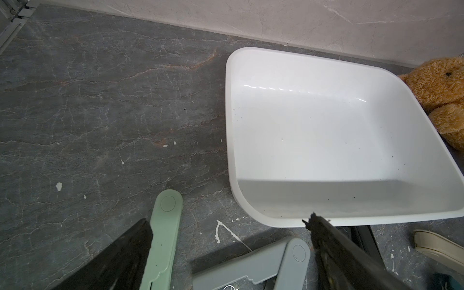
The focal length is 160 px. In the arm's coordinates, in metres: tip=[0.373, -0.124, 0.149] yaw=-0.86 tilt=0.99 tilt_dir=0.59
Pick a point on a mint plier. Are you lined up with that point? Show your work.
Mint plier: pixel (163, 238)
Spot straight below the gripper: (212, 233)
Offset right in the image ~ -0.056 m
Offset up in the image ~ -0.005 m
Image right, in the arm's axes = (cos(yaw), sin(yaw)) = (cos(-0.86), sin(-0.86)) = (0.652, -0.758)
Image up, in the arm's axes = (-sin(yaw), cos(yaw)) = (0.758, 0.652)
Move = offset right * image right + offset up * image up = -0.056 * (0.652, -0.758) + (-0.005) * (0.758, 0.652) = (-0.040, 0.039) m
Goal = tip + move = (0.373, -0.124) + (-0.040, 0.039) = (0.333, -0.085) m
Distance to move = sqrt((-0.040)**2 + 0.039**2) = 0.056 m
Lined up (within 0.02 m)? 0.056 >= 0.02, so no
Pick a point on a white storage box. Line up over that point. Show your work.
White storage box: pixel (228, 112)
Spot straight below the gripper: (212, 233)
Offset right in the image ~ 0.005 m
Offset up in the image ~ 0.122 m
Image right, in the arm's axes = (cos(yaw), sin(yaw)) = (cos(-0.86), sin(-0.86)) = (0.652, -0.758)
Image up, in the arm's axes = (-sin(yaw), cos(yaw)) = (0.758, 0.652)
Move = offset right * image right + offset up * image up = 0.005 * (0.652, -0.758) + 0.122 * (0.758, 0.652) = (0.096, 0.076) m
Goal = tip + move = (0.373, -0.124) + (0.096, 0.076) = (0.469, -0.048) m
Distance to move = sqrt(0.096**2 + 0.076**2) = 0.122 m
Lined up to begin with (within 0.02 m)? 0.122 >= 0.02, so no
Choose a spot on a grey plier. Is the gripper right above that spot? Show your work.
Grey plier: pixel (251, 263)
Spot straight below the gripper: (212, 233)
Offset right in the image ~ 0.043 m
Offset up in the image ~ -0.028 m
Image right, in the arm's axes = (cos(yaw), sin(yaw)) = (cos(-0.86), sin(-0.86)) = (0.652, -0.758)
Image up, in the arm's axes = (-sin(yaw), cos(yaw)) = (0.758, 0.652)
Move = offset right * image right + offset up * image up = 0.043 * (0.652, -0.758) + (-0.028) * (0.758, 0.652) = (0.007, -0.051) m
Goal = tip + move = (0.373, -0.124) + (0.007, -0.051) = (0.380, -0.175) m
Distance to move = sqrt(0.007**2 + (-0.051)**2) = 0.051 m
Lined up (within 0.02 m)? 0.051 >= 0.02, so no
